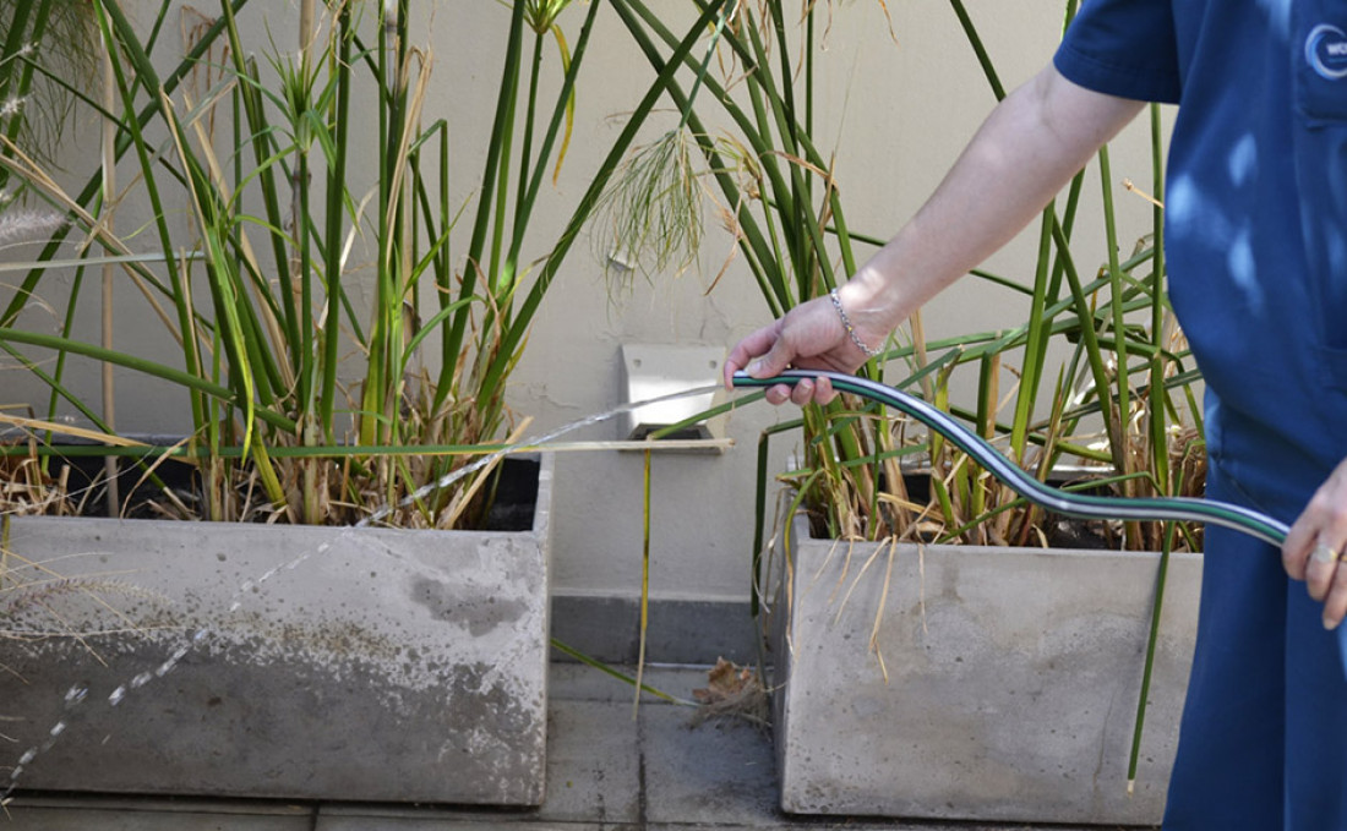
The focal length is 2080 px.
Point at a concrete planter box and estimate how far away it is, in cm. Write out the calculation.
Location: (977, 681)
Endpoints: (775, 681), (1187, 681)
Span in the image = 1187 - 775 = 412 px
Actual span ≈ 50.0 cm
Depth = focal length · actual span / span in the image = 2080 · 50.0 / 412 = 252.4 cm
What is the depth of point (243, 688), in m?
2.45
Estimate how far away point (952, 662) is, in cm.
251.5
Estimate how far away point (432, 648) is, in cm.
245.3
